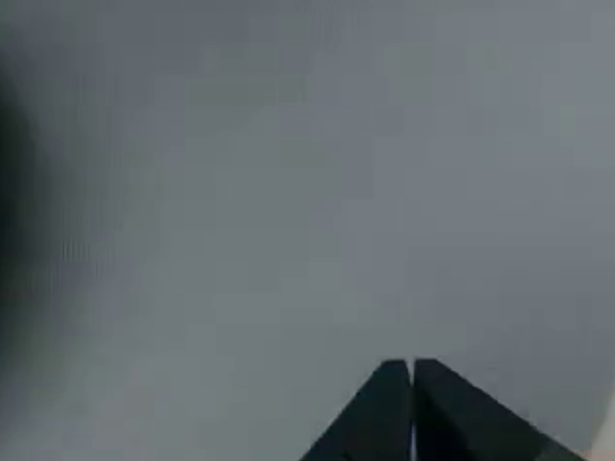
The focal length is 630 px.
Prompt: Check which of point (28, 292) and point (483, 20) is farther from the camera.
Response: Point (28, 292)

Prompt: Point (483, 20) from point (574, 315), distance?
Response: Around 0.082 m

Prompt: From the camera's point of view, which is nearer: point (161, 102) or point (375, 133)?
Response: Point (375, 133)

